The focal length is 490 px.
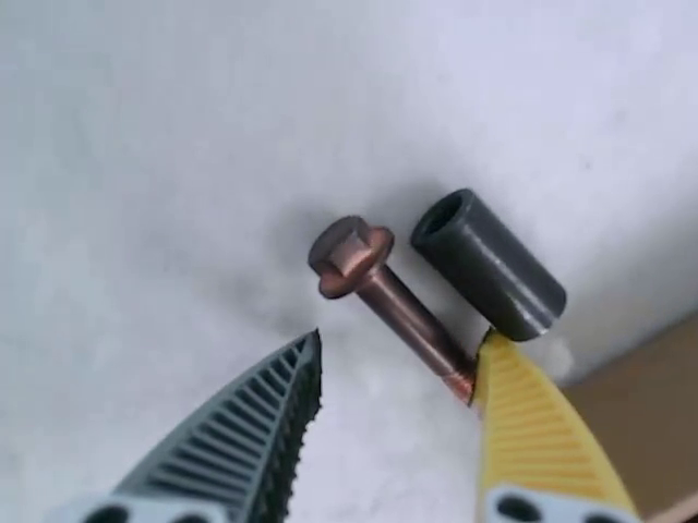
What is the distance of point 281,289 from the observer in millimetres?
129

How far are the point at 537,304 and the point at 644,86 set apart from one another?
5.9 cm

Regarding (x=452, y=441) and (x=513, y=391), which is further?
(x=452, y=441)

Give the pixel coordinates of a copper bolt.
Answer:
(376,293)

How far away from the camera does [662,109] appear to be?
121 mm

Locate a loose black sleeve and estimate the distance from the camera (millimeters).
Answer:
[488,266], 110 millimeters

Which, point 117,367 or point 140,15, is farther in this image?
point 117,367

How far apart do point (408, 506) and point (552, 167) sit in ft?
0.360

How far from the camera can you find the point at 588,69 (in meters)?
0.116

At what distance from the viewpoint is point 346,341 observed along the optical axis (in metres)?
0.135

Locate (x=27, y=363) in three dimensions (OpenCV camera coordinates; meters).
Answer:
(-0.084, 0.026, 0.129)

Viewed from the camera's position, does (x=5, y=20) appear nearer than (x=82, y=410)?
Yes

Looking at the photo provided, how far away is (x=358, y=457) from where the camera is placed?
5.81 inches

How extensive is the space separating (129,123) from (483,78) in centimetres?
8.3

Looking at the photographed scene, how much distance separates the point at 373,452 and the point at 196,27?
0.122 meters

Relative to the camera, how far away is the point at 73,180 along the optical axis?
117 mm

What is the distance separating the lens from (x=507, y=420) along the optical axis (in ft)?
0.307

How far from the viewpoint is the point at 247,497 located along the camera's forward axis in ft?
0.260

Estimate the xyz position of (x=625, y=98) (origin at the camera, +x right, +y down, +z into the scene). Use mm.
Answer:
(66, -40, 119)
